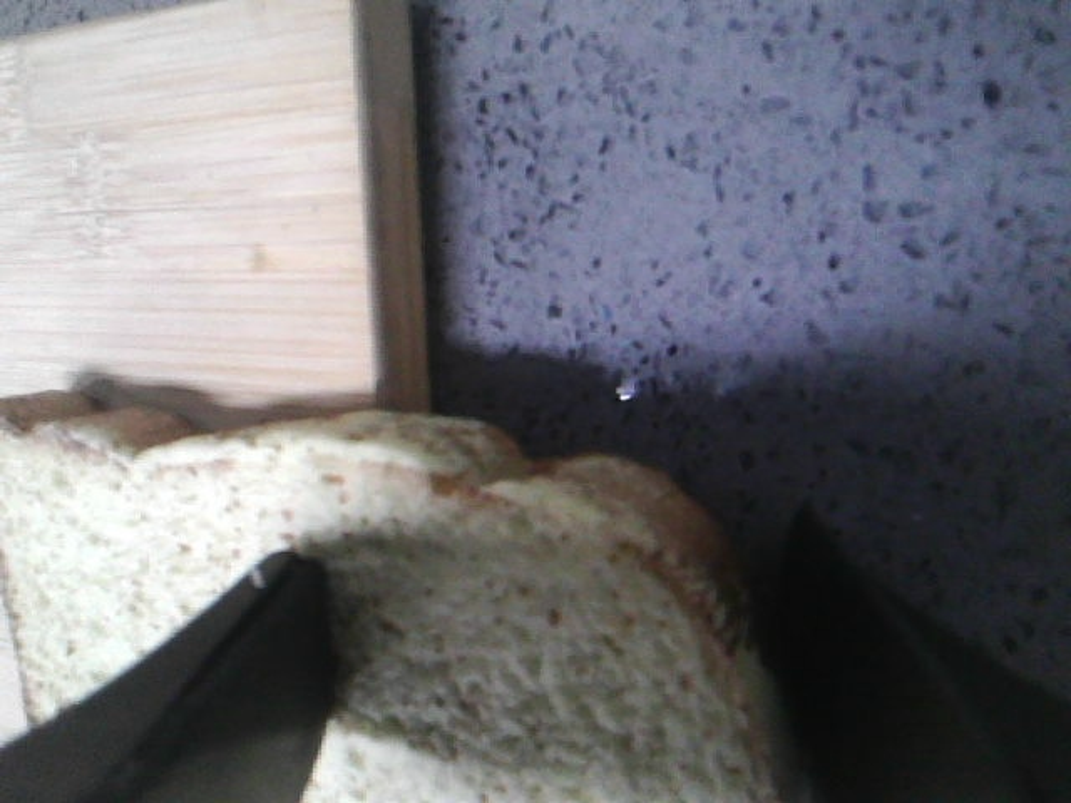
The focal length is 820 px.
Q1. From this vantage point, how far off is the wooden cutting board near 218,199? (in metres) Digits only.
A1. 0.143

